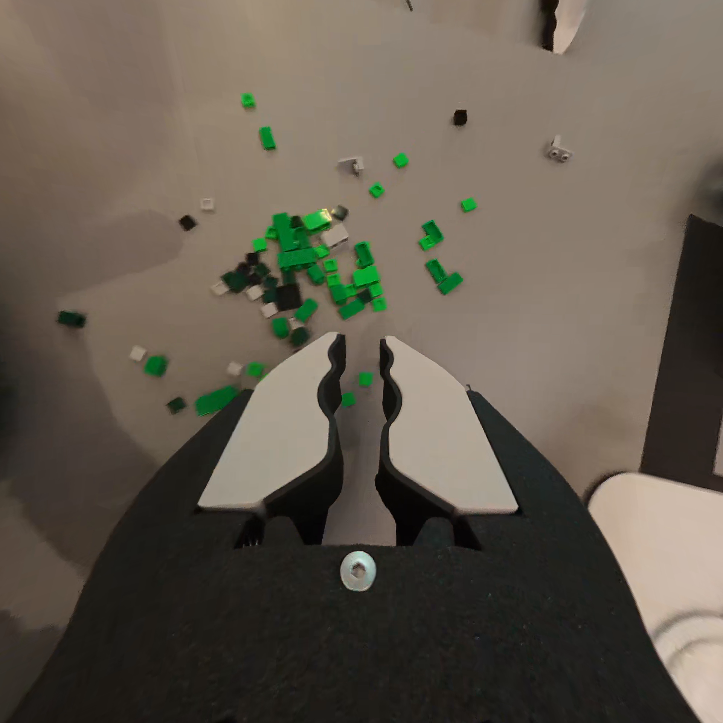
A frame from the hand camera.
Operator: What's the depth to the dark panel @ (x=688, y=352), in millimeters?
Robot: Somewhere near 206 millimeters.
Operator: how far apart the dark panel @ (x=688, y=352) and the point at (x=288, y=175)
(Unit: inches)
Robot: I get 11.8 inches.
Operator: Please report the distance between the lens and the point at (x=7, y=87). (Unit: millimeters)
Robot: Approximately 212 millimeters.
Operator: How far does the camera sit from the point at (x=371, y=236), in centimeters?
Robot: Roughly 20.9 centimeters from the viewpoint.
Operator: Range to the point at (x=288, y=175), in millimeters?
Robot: It's about 212 millimeters away.
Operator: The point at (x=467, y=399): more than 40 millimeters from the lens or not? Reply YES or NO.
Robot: YES
